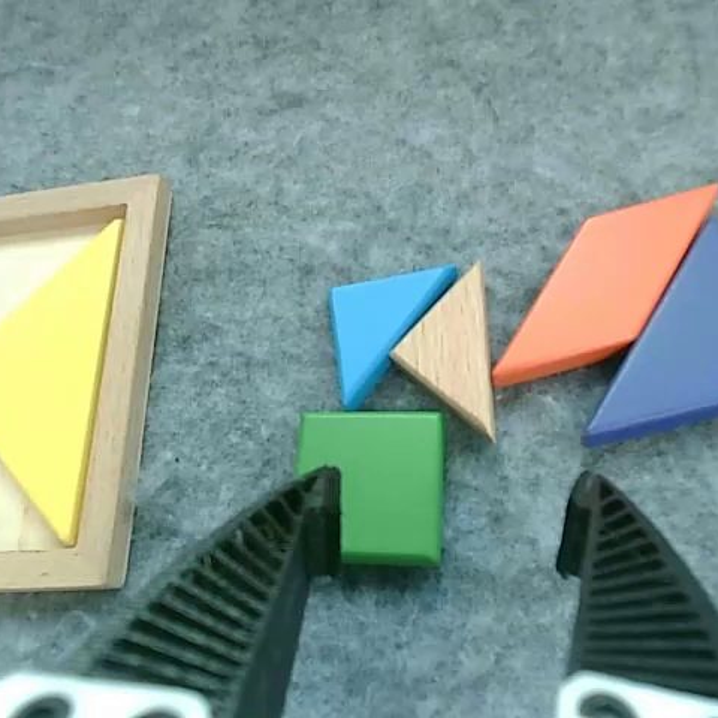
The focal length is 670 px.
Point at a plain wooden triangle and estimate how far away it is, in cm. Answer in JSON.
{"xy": [455, 359], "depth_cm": 16.1}
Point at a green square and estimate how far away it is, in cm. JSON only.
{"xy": [371, 486], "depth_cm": 15.4}
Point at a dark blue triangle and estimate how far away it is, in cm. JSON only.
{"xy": [694, 359], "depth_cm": 14.9}
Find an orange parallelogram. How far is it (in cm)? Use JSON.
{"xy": [605, 302], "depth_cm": 16.0}
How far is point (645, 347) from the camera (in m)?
0.153
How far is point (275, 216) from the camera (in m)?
0.202
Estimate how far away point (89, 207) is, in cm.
20.6
